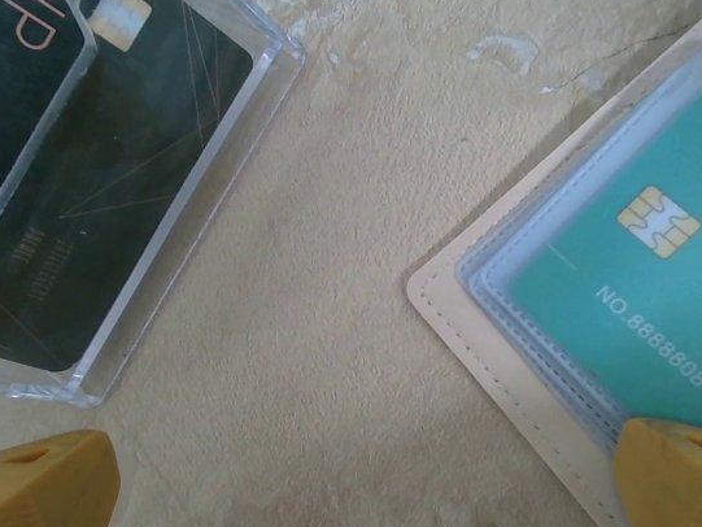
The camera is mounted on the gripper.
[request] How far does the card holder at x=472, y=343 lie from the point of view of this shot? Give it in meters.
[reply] 0.108 m
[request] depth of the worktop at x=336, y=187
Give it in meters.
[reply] 0.120 m
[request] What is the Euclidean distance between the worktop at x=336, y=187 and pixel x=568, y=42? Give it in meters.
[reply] 0.061 m
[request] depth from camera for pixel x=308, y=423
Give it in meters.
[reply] 0.116 m
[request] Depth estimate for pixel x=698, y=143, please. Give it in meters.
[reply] 0.092 m
